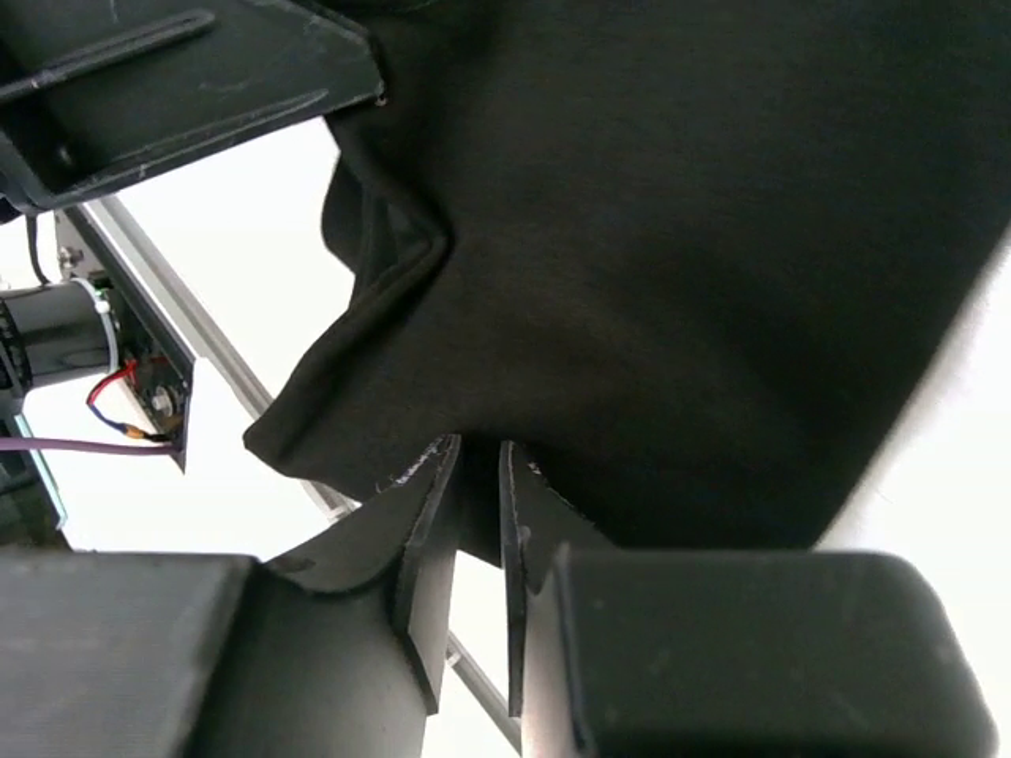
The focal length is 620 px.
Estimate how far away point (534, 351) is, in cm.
16.0
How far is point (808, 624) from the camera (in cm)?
3.3
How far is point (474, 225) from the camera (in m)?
0.166
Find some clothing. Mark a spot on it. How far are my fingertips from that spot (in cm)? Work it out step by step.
Where the fingertips would meet: pixel (479, 457), depth ≈ 14.9 cm
Clothing: pixel (668, 245), depth ≈ 13.9 cm
Forward = object depth − fingertip depth = 13.9 − 14.9 = -1.0 cm
Right of the fingertips ≈ 4.3 cm
Down from the fingertips ≈ -4.9 cm
Distance = √(forward² + right² + down²) = √((-1.0)² + 4.3² + (-4.9)²) = 6.6 cm
